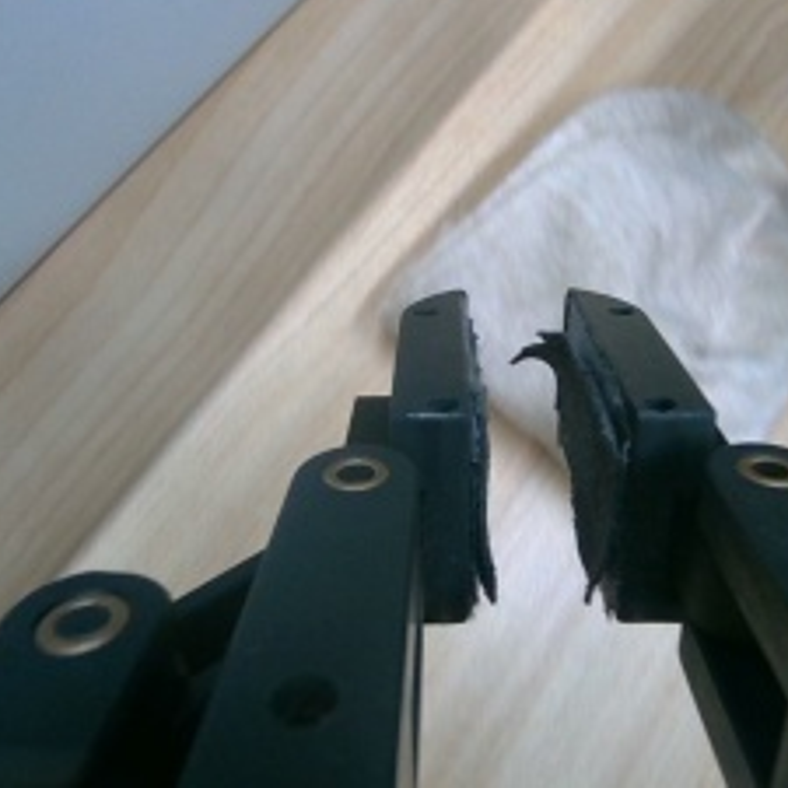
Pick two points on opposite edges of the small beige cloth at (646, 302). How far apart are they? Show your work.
True span: about 8.8 cm
Endpoints: (517, 173), (769, 426)
Span in the image = sqrt((769 - 517)^2 + (426 - 173)^2) = 357 px
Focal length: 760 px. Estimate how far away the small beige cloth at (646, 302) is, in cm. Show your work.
Distance = focal length * true span / span in the image = 760 * 8.8 / 357 = 18.7 cm
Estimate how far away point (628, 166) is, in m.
0.196
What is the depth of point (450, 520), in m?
0.078
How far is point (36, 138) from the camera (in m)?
0.122
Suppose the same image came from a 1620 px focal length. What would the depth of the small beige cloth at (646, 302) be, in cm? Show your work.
Distance = focal length * true span / span in the image = 1620 * 8.8 / 357 = 39.9 cm
